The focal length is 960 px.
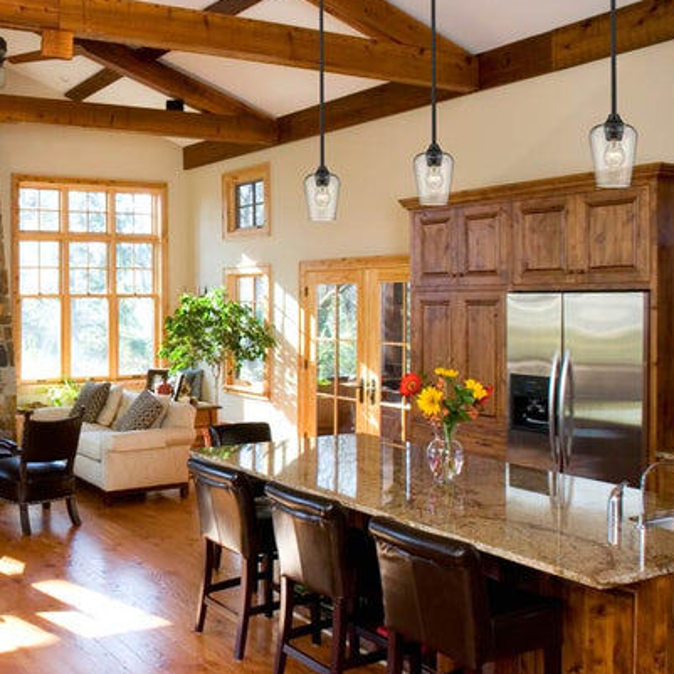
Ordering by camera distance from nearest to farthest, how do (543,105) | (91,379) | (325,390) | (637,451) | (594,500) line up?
(594,500)
(637,451)
(543,105)
(325,390)
(91,379)

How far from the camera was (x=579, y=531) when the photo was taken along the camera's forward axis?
136 inches

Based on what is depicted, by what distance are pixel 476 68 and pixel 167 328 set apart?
4524 millimetres

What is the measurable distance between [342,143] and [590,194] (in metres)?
3.61

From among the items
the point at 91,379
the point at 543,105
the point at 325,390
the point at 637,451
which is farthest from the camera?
the point at 91,379

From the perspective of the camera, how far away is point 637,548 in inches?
127

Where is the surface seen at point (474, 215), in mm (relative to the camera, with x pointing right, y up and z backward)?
(877, 775, -6137)

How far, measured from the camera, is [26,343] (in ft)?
33.5

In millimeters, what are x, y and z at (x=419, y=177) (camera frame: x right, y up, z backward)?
(347, 678, -4054)

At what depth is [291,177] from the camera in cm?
925

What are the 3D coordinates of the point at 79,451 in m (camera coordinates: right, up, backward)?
(-2.21, -0.98, -8.20)

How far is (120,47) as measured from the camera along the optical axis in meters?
8.86

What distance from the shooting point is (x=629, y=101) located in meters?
5.88

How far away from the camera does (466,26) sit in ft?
21.7

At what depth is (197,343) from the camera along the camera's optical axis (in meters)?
9.59

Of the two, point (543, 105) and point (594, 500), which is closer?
point (594, 500)

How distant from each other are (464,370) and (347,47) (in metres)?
2.22

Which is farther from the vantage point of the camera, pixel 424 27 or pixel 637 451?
pixel 424 27

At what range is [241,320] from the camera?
9.59 m

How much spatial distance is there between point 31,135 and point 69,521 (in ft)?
15.7

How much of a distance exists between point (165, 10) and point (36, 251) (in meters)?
5.48

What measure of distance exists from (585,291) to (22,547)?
4059 mm

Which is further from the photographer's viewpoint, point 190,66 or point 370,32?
point 190,66
